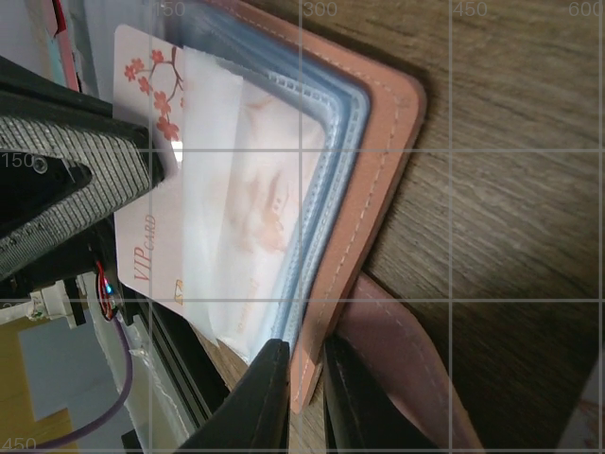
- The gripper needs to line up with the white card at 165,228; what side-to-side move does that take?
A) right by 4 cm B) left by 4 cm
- B) left by 4 cm
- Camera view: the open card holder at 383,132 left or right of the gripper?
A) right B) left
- A) right
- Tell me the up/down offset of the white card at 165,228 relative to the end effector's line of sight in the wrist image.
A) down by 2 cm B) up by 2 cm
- B) up by 2 cm
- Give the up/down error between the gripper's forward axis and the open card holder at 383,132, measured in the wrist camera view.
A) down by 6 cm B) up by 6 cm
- B) up by 6 cm
